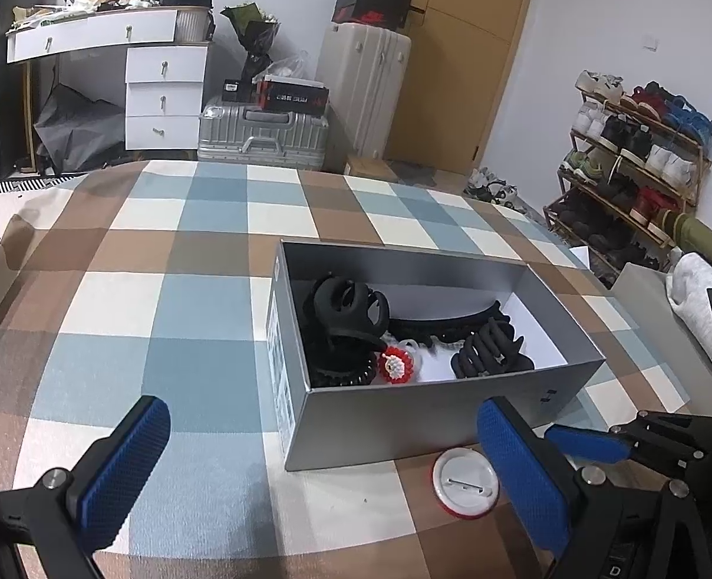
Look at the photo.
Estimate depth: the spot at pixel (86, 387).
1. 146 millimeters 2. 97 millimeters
1

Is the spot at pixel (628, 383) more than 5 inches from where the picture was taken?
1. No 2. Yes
2

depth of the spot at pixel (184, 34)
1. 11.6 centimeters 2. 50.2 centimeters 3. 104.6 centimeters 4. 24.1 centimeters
3

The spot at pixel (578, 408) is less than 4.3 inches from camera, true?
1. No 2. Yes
1

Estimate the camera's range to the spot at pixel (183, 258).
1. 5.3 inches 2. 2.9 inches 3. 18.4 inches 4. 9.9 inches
4

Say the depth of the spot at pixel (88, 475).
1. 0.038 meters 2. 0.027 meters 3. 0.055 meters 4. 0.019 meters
3

